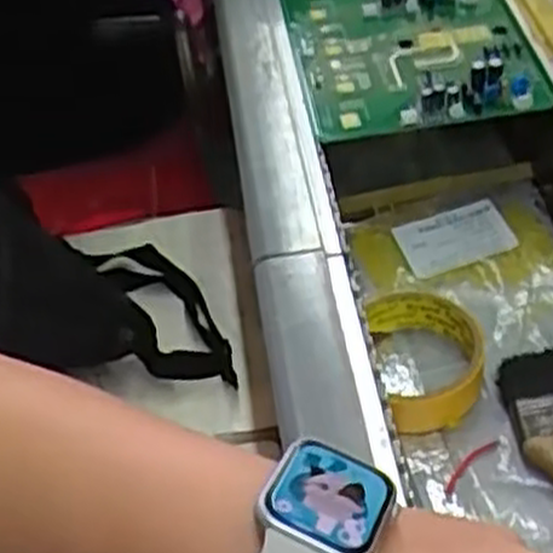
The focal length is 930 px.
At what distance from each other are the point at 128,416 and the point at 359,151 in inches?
17.49

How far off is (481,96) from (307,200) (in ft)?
0.492

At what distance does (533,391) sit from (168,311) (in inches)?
15.61

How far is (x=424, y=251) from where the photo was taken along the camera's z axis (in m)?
0.630

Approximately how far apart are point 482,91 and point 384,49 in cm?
9.8

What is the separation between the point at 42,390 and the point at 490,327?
0.342 meters

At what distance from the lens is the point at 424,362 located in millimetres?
573

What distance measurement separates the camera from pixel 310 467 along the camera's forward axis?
278mm

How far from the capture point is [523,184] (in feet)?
2.206

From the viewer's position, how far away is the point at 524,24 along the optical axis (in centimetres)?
67.7

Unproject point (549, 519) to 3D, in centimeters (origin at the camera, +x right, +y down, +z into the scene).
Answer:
(14.3, 12.7, 46.7)

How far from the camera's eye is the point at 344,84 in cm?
65.3

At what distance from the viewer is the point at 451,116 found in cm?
62.1

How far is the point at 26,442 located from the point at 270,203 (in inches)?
10.39

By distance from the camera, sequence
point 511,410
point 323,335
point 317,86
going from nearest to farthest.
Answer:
point 323,335, point 511,410, point 317,86

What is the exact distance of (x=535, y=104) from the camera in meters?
0.605

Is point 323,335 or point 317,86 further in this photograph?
point 317,86

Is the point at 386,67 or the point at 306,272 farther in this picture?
the point at 386,67

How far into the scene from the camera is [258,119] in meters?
0.611

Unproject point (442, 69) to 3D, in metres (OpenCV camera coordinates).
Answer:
(0.114, -0.141, 0.644)

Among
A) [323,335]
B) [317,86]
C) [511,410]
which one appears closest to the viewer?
[323,335]

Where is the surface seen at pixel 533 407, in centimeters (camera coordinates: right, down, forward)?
(14.4, 7.3, 50.7)

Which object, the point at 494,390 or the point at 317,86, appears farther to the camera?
the point at 317,86
